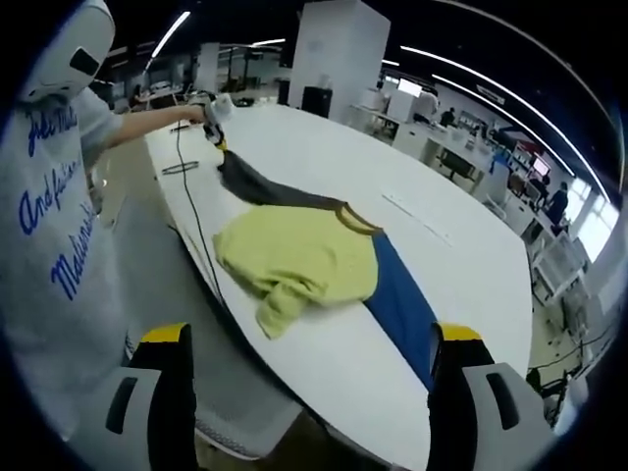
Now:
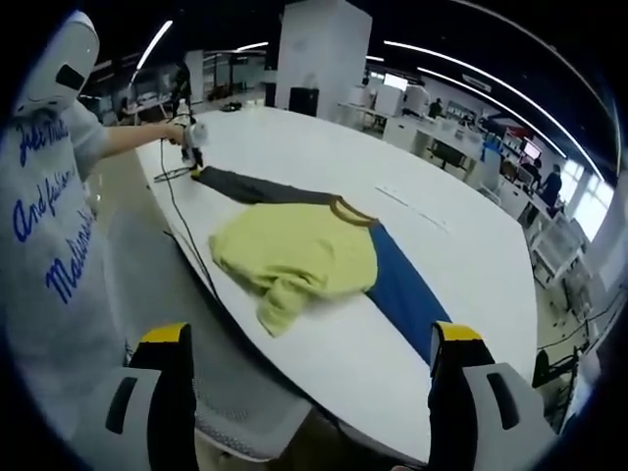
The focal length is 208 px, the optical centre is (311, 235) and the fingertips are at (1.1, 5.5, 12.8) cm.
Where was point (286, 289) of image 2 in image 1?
[286, 294]
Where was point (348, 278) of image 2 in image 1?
[348, 286]
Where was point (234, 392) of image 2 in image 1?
[228, 390]
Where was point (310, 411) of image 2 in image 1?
[300, 413]
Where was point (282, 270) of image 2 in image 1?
[283, 274]
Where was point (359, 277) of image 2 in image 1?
[359, 286]
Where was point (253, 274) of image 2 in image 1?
[255, 277]
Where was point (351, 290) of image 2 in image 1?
[350, 299]
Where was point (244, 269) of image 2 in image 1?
[246, 271]
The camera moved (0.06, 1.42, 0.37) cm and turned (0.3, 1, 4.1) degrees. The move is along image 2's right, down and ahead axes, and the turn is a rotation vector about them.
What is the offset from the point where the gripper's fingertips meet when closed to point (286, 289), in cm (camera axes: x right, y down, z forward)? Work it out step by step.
In image 1: (286, 294)
Lens distortion: small
Without the rotation = (286, 294) rotated by (-0.3, -1, -4.1) degrees = (287, 297)
Parallax in y = 297 − 289 = 8 px, too small to triangulate
Depth by eye ≈ 30.6 cm
Right of the camera ≈ -3.7 cm
Down from the camera ≈ 8.1 cm
From the fingertips = (right, down, depth) − fingertips = (-3.7, 8.1, 30.6) − (1.1, 5.5, 12.8) = (-4.8, 2.6, 17.8) cm
Between the fingers? no
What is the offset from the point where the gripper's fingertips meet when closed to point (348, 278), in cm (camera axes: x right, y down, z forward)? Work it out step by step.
In image 1: (348, 286)
Lens distortion: small
Without the rotation = (348, 286) rotated by (-0.3, -1, -4.1) degrees = (348, 284)
Parallax in y = 284 − 278 = 6 px, too small to triangulate
Depth by eye ≈ 36.1 cm
Right of the camera ≈ 6.7 cm
Down from the camera ≈ 7.6 cm
From the fingertips = (right, down, depth) − fingertips = (6.7, 7.6, 36.1) − (1.1, 5.5, 12.8) = (5.6, 2.1, 23.3) cm
Between the fingers? no
